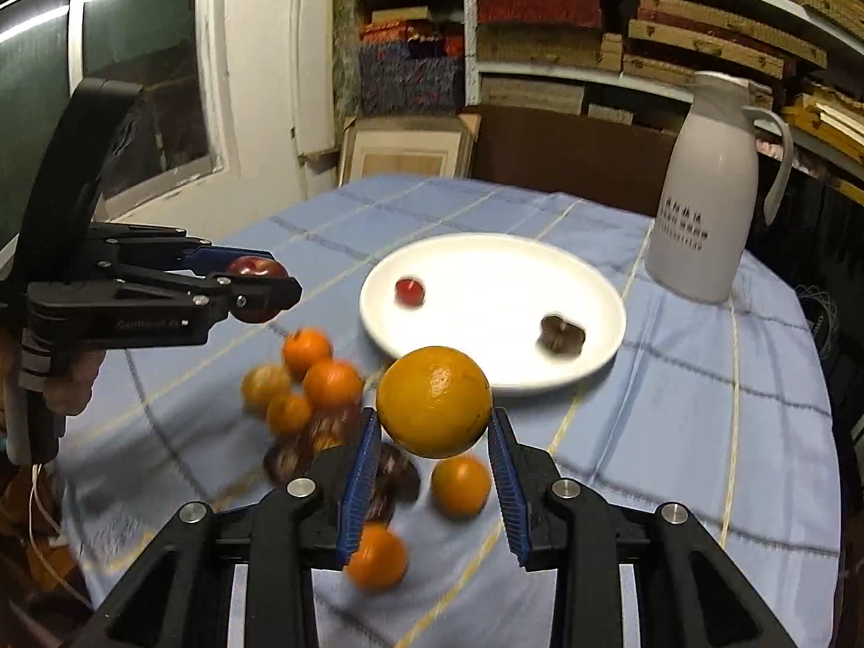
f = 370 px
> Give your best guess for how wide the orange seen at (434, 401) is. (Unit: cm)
Something like 3.5 cm.
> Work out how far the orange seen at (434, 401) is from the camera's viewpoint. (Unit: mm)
It's 105 mm away.
